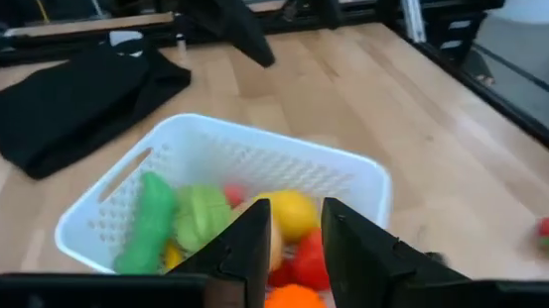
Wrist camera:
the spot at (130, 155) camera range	0.253 m
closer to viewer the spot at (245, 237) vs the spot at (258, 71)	the spot at (245, 237)
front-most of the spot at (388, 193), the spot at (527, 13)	the spot at (388, 193)
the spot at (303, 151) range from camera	0.256 m
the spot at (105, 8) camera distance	0.805 m
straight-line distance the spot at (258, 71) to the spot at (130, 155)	0.308 m
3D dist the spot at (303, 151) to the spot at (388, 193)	0.072 m
